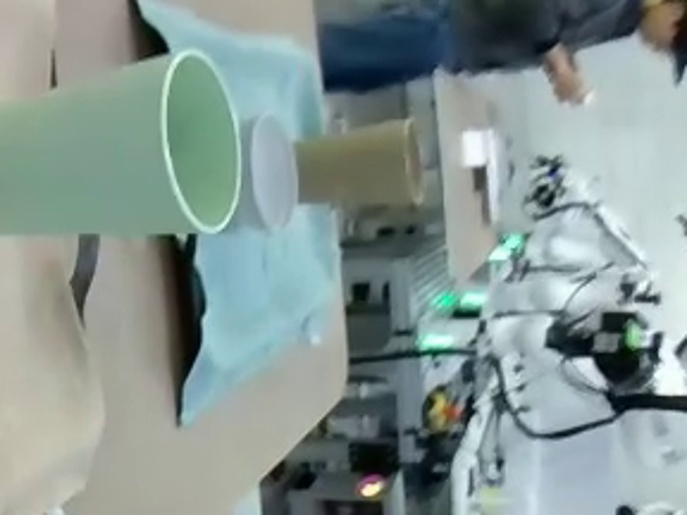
The z-distance from the camera to point 75,418 is 606mm.
The z-distance from the camera to point 151,110 is 386mm.
The z-distance from the camera to point 132,284 is 751mm.
The z-distance from the camera to point 101,187 is 399mm.
The z-distance from the camera to point 106,165 is 393mm.
